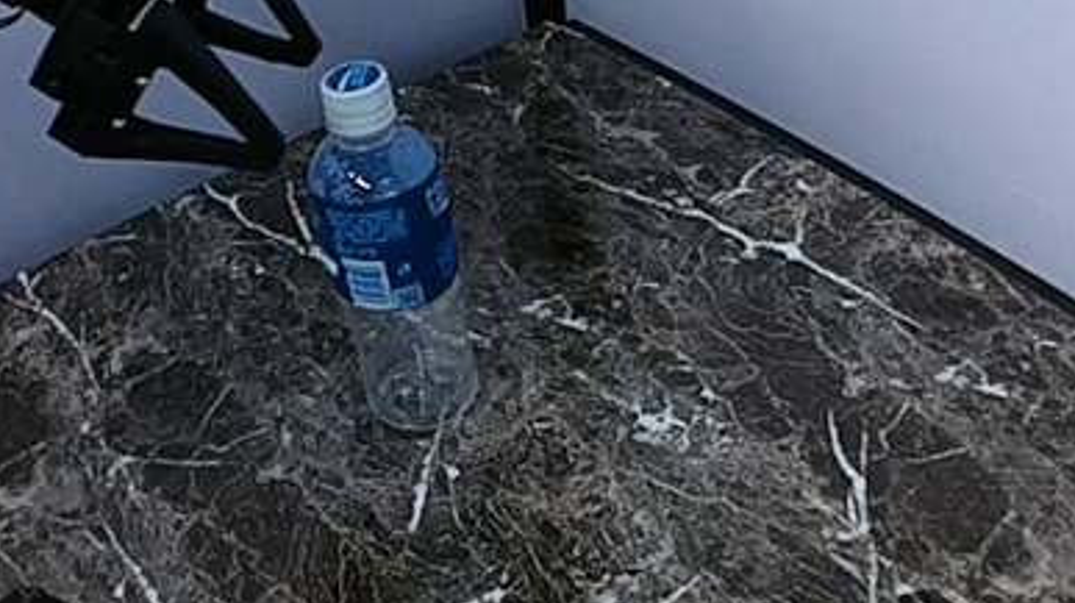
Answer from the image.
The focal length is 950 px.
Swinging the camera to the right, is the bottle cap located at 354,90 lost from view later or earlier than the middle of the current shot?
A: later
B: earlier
B: earlier
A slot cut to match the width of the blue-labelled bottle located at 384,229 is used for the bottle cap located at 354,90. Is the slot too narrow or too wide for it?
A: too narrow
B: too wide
B: too wide
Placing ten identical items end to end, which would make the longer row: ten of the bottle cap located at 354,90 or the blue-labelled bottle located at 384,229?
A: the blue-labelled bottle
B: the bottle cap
A: the blue-labelled bottle
